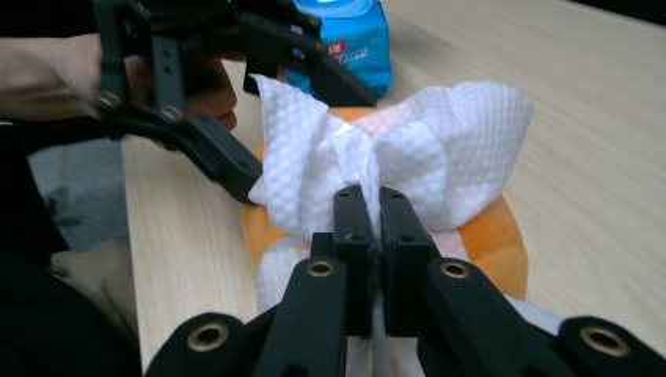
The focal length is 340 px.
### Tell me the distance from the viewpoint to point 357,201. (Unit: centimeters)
Roughly 9.6cm.

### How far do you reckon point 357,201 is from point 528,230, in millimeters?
~176mm

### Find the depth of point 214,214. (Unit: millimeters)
Around 253mm.

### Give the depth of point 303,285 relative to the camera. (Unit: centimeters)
It's about 6.5cm away.

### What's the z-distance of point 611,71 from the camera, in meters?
Roughly 0.342m from the viewpoint.

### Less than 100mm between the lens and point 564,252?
no

